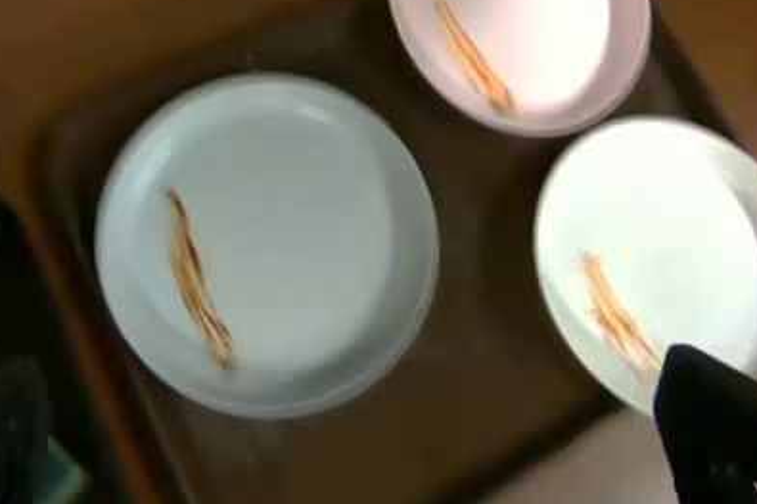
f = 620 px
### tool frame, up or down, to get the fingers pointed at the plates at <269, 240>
down

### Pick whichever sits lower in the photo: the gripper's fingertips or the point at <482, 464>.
the point at <482, 464>

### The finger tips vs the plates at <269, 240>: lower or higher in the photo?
lower

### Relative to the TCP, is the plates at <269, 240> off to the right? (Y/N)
N

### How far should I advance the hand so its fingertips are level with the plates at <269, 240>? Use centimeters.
24 cm

